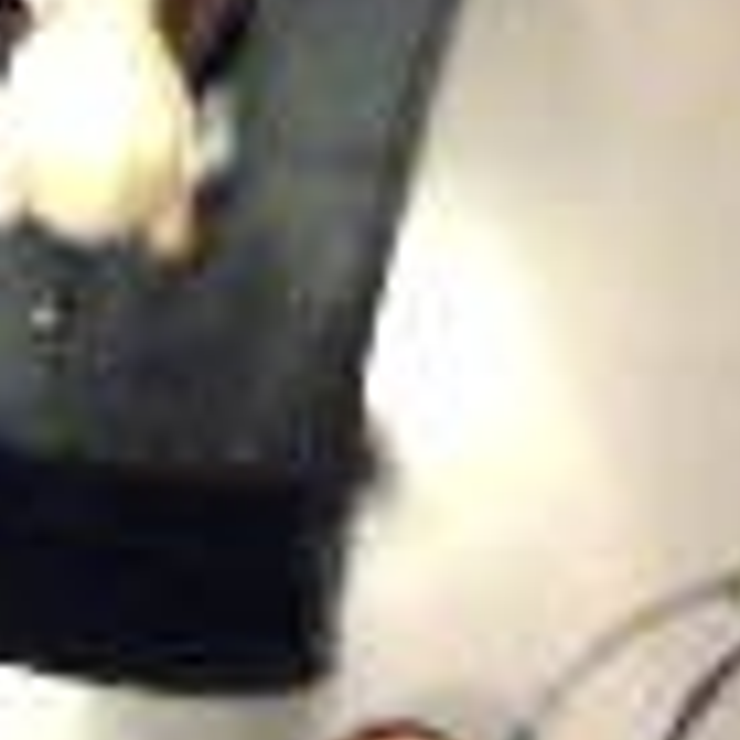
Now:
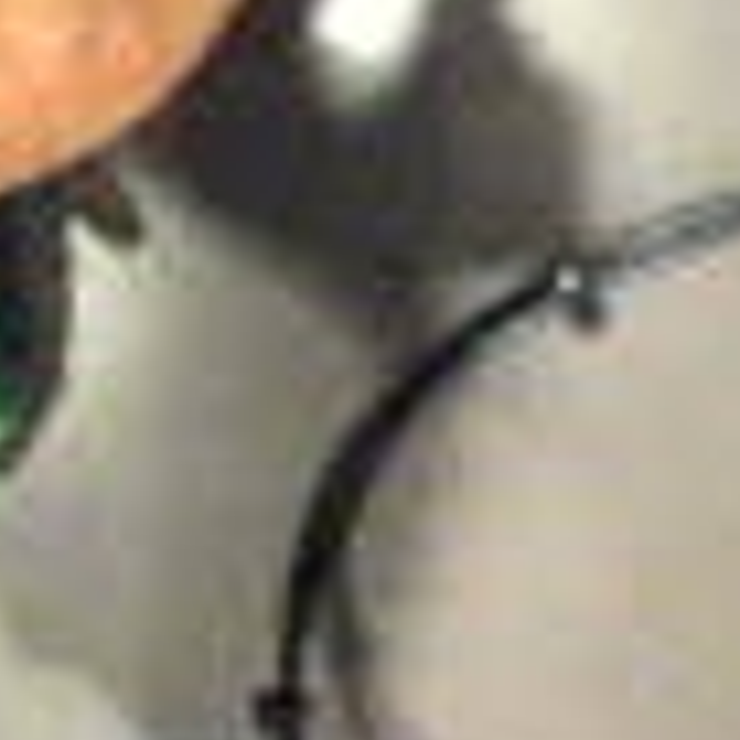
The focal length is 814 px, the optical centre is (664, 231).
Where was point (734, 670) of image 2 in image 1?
out of view
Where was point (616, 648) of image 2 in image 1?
out of view
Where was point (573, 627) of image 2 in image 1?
out of view
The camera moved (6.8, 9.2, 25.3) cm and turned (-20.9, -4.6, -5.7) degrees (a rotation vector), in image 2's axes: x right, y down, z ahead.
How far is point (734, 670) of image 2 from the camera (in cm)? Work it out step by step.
Same point in image 1: out of view, so can't triangulate
Depth ~ 20.5 cm
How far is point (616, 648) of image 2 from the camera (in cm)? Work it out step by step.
Same point in image 1: out of view, so can't triangulate
Depth ~ 19.1 cm
